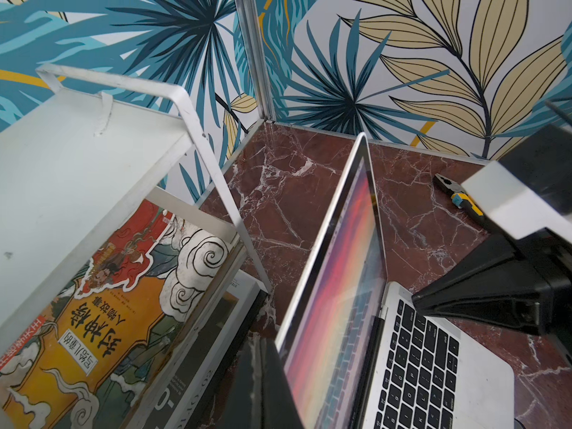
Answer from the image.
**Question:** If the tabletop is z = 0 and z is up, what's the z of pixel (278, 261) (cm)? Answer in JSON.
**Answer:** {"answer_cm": 0.0}

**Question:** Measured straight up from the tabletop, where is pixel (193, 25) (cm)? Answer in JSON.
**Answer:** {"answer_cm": 28.3}

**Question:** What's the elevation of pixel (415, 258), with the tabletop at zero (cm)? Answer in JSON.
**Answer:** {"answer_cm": 0.0}

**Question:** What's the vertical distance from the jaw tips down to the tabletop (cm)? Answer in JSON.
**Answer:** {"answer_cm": 34.0}

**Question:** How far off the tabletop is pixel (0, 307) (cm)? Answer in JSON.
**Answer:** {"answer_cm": 34.9}

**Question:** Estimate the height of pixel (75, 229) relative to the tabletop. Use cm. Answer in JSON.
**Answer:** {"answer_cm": 34.9}

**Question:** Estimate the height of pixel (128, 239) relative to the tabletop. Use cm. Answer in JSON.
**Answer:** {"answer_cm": 21.8}

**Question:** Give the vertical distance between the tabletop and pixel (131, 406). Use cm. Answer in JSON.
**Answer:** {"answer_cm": 21.1}

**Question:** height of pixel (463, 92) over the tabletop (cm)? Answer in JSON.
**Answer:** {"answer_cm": 10.1}

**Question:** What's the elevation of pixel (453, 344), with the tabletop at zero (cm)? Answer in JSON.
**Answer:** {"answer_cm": 7.3}

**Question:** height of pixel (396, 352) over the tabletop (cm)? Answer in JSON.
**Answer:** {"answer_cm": 11.8}

